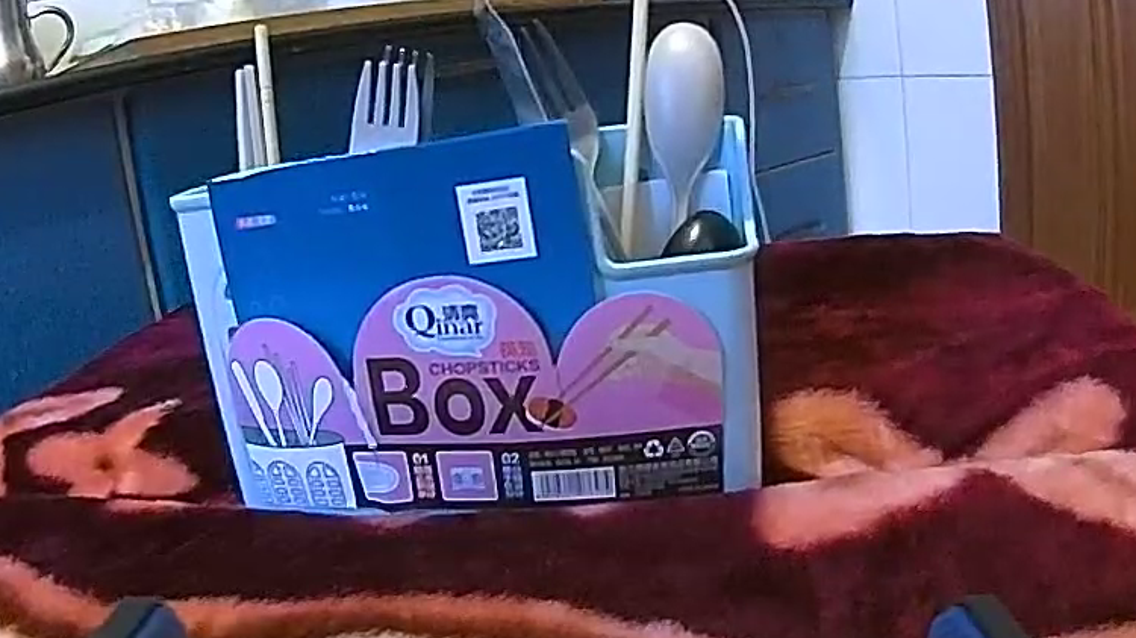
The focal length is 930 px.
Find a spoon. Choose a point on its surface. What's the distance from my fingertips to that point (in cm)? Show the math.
Where the fingertips would meet: at (561, 599), depth ≈ 12.9 cm
Spoon: at (682, 73), depth ≈ 30.6 cm
Ahead = object depth - fingertip depth = 30.6 - 12.9 = 17.7 cm
Right of the fingertips ≈ 4.3 cm
Down from the fingertips ≈ -12.8 cm
Straight-line distance = √(ahead² + right² + down²) = √(17.7² + 4.3² + (-12.8)²) = 22.3 cm
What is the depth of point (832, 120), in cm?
154.6
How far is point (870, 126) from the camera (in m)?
1.548
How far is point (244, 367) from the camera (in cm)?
30.1
